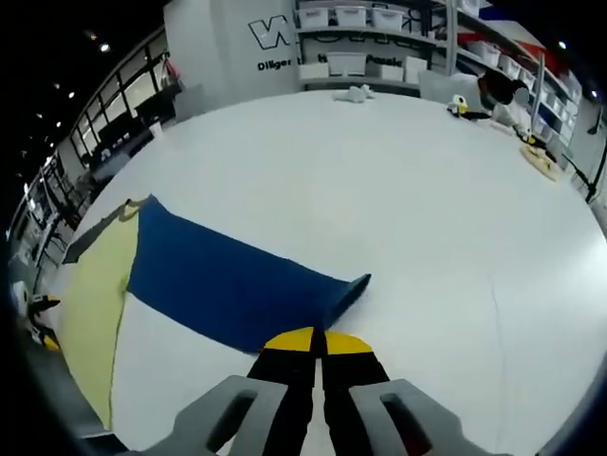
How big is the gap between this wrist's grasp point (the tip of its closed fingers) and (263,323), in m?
0.064

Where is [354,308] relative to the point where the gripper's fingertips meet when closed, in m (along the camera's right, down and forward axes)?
(0.024, 0.007, 0.040)

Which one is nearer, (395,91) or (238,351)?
(238,351)

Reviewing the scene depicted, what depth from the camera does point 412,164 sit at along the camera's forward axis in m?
0.301

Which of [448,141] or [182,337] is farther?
[448,141]

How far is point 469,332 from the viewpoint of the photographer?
13.2 centimetres

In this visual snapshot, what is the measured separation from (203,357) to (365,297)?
0.164 metres

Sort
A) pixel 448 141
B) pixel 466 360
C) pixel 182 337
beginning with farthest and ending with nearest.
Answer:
1. pixel 448 141
2. pixel 182 337
3. pixel 466 360

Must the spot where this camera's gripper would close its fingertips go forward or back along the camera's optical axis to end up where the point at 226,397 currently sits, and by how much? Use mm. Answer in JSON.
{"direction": "back", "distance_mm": 83}

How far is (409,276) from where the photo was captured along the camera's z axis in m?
0.180

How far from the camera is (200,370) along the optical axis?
0.135 metres

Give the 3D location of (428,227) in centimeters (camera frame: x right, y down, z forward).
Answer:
(13.7, -1.2, 21.5)

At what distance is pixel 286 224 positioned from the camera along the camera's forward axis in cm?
23.7

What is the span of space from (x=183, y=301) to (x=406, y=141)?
0.476 m

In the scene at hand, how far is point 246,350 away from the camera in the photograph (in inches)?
5.80

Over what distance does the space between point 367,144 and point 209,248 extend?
1.079 ft

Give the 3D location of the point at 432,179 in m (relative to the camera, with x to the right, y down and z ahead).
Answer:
(0.189, -0.094, 0.274)

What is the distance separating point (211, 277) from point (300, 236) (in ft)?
0.357

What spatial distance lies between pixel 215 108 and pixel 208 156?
2.337 meters

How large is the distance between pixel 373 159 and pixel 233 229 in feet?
0.820

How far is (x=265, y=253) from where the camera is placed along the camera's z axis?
0.686 ft

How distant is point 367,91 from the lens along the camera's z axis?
1.849 feet

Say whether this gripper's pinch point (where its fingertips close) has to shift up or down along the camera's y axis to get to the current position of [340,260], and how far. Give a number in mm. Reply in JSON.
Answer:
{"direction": "up", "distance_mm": 32}

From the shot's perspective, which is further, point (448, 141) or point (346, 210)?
point (448, 141)

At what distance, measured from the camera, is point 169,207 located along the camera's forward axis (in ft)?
0.966

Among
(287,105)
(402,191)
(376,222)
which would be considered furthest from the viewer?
(287,105)

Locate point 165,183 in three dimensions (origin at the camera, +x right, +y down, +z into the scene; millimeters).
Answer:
(-342, -124, 357)
